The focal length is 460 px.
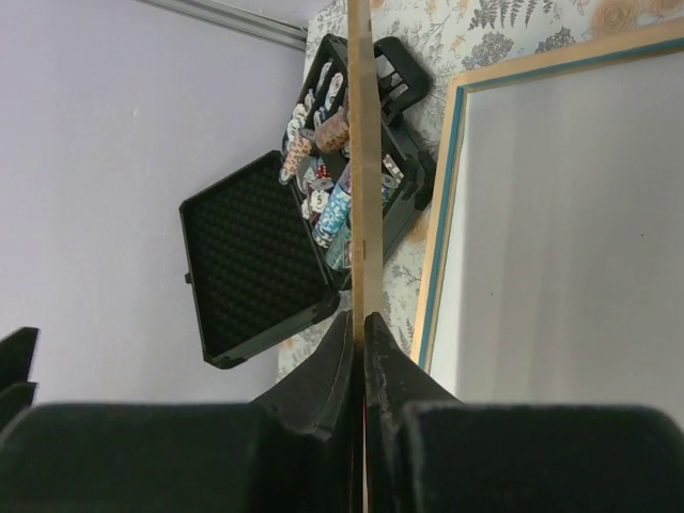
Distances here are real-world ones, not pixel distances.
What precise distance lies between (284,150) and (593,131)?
52.3 cm

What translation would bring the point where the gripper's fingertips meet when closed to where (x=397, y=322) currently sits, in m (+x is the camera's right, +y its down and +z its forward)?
(0.065, 0.064, 0.439)

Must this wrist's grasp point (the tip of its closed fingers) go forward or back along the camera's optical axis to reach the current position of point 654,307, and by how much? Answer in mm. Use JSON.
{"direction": "forward", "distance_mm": 173}

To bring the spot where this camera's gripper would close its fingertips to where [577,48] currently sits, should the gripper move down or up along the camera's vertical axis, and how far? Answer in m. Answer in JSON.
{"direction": "up", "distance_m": 0.192}

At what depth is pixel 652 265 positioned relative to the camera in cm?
32.4

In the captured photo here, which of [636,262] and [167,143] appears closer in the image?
[636,262]

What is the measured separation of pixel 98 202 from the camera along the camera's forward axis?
78.1 cm

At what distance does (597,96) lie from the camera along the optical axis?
36.7 cm

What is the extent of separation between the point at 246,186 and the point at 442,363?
0.475 m

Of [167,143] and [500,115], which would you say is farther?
[167,143]

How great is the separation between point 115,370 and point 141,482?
0.896 metres

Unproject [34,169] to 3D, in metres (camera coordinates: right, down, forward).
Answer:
(-0.476, -0.135, 0.733)

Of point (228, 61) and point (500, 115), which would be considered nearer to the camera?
point (500, 115)

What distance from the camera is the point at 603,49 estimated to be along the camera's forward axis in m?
0.353

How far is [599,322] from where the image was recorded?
0.357 m

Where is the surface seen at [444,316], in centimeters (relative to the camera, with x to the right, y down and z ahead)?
(11.4, 6.8, 51.1)

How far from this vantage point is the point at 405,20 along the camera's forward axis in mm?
600

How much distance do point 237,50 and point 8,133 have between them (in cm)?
39.5

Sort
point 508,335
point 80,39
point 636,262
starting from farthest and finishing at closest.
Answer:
point 80,39 → point 508,335 → point 636,262

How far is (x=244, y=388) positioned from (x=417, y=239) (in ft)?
1.831

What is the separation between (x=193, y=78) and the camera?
0.831 metres

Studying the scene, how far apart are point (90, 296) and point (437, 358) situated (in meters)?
0.597

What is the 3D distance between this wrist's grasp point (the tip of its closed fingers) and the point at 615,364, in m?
0.290

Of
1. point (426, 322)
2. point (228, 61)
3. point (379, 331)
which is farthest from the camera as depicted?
point (228, 61)

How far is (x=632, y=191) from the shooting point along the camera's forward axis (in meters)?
0.340

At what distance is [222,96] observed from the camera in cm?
85.9

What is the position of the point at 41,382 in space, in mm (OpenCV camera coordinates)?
(-491, 206, 768)
